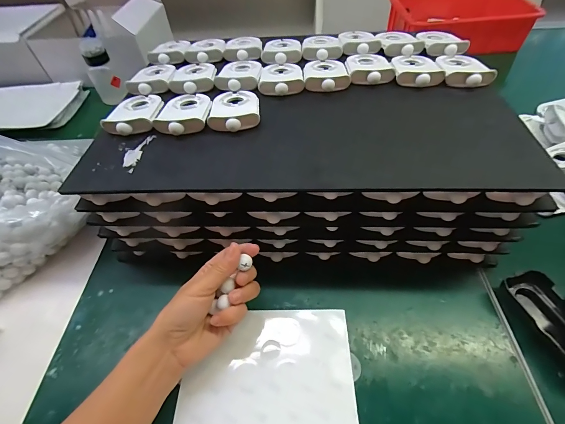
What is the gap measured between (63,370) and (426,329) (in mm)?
387

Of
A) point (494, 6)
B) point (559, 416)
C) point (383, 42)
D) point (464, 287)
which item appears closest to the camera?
point (559, 416)

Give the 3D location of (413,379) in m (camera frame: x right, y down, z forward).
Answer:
(0.130, 0.166, 0.301)

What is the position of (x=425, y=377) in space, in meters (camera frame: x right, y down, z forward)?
(0.142, 0.164, 0.301)

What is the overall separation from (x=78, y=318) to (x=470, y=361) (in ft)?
1.403

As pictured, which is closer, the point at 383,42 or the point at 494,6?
the point at 383,42

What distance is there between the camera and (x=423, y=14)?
0.842 metres

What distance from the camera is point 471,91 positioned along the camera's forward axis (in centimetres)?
37.9

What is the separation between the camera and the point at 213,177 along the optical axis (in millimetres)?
298

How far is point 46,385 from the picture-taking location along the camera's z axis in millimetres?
309

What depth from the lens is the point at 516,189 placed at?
276mm

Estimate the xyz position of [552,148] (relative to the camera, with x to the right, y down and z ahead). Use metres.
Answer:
(0.428, -0.101, 0.482)

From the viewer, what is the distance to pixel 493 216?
0.314 metres

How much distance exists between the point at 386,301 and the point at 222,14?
4.840ft

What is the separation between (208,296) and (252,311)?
73 millimetres

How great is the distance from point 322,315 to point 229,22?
58.52 inches

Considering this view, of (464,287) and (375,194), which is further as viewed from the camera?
(464,287)

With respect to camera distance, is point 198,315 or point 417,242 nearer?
point 198,315

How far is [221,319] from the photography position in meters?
0.291

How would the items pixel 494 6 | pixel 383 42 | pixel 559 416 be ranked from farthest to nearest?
pixel 494 6 → pixel 383 42 → pixel 559 416

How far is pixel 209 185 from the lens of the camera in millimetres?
292

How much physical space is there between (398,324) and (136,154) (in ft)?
1.125

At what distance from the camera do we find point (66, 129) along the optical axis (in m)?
0.637
